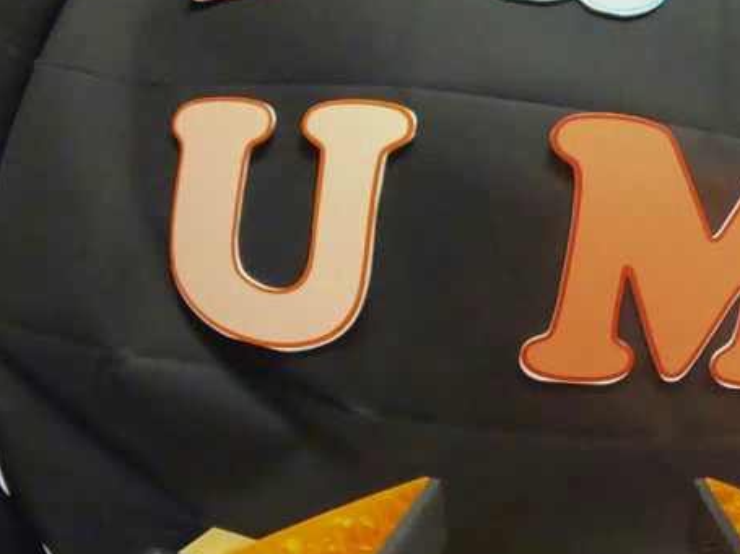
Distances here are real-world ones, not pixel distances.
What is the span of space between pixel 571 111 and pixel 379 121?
22.1cm

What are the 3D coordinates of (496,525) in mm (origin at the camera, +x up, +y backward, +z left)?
(-377, -608, -137)

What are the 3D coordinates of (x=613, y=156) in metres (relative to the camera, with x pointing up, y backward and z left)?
(0.150, -0.503, -0.259)

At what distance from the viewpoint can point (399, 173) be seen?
581 millimetres

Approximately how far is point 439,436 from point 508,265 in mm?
250

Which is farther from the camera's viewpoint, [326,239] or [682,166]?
[326,239]

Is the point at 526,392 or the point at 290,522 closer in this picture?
the point at 526,392

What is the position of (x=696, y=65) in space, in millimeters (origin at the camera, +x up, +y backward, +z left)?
(289, -476, -368)

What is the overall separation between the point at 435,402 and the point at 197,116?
1.696ft

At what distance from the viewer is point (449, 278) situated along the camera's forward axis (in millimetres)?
572

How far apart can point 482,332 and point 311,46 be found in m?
0.454

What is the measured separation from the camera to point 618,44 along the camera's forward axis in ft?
1.651

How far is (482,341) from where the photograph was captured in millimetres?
568

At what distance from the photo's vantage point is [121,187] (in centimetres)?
69.8

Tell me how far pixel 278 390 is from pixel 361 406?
116 millimetres

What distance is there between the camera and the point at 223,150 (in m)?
0.649

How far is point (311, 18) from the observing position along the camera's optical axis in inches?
24.13

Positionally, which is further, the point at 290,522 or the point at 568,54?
the point at 290,522

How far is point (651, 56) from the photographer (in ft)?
1.615

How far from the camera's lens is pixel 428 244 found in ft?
1.891

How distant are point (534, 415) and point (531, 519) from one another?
0.593 feet
